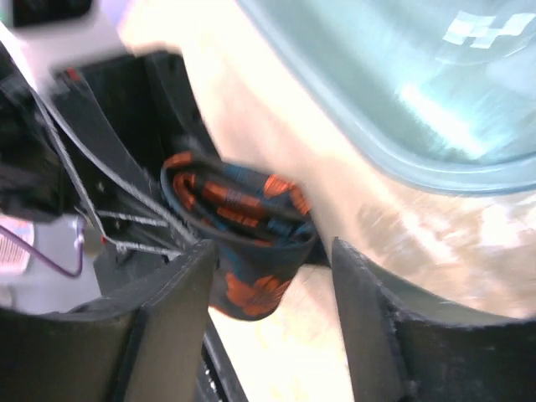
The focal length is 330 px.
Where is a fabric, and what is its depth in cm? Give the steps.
Position in the image: (248, 209)
Endpoints: (218, 158), (280, 301)
Size in pixels = √((280 − 218)² + (301 − 158)²) = 156 px
Physical size ≈ 9.1 cm
Depth = focal length × physical size ÷ size in pixels = 330 × 9.1 ÷ 156 = 19.2 cm
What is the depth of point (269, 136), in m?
0.31
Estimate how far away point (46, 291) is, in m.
0.54
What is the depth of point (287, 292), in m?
0.28
